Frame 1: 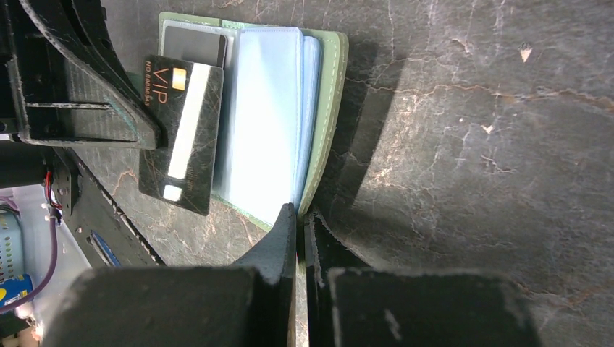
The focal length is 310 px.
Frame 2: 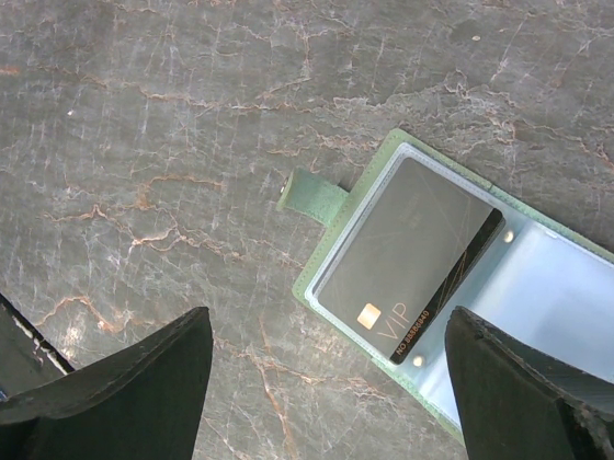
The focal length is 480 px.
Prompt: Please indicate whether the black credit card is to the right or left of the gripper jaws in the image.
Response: Right.

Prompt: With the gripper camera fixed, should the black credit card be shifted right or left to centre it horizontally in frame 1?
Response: Right.

